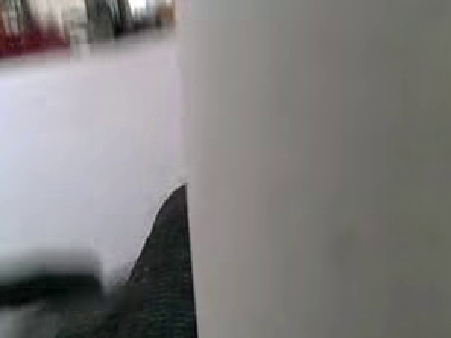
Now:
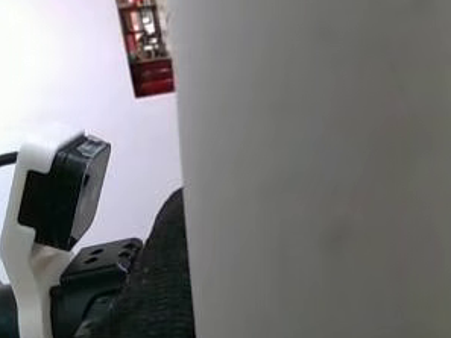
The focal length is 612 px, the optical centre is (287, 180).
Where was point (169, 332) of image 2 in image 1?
on the gripper
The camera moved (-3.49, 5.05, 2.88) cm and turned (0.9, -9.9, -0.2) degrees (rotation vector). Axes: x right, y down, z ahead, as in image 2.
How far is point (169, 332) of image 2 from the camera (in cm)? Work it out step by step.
Match in image 1: it moves with the camera, so can't triangulate
Estimated depth: about 6.6 cm
